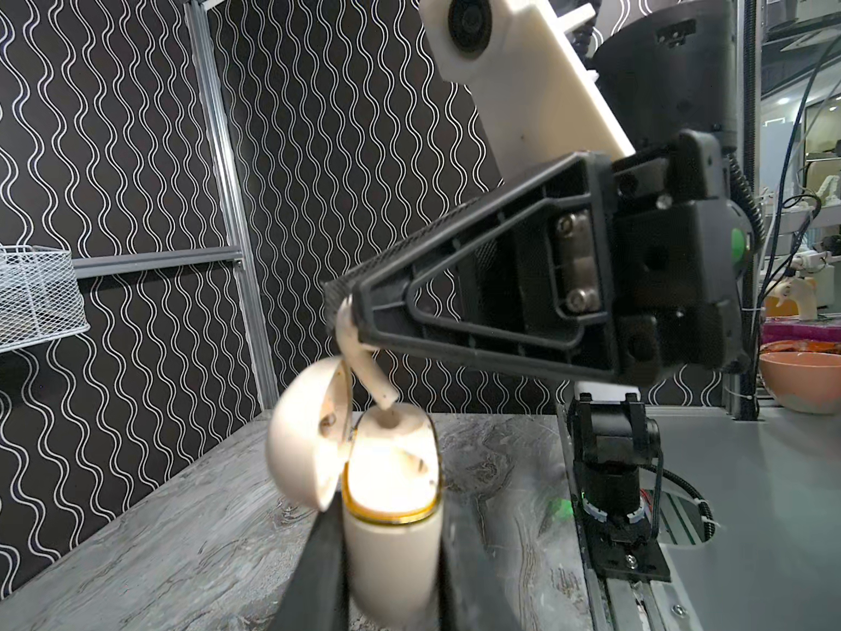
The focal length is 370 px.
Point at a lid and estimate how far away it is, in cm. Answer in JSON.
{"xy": [307, 442], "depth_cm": 7.5}
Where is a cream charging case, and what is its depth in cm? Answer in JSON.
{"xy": [383, 585], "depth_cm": 6.6}
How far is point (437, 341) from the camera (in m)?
0.099
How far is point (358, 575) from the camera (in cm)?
7.0
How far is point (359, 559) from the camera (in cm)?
7.1
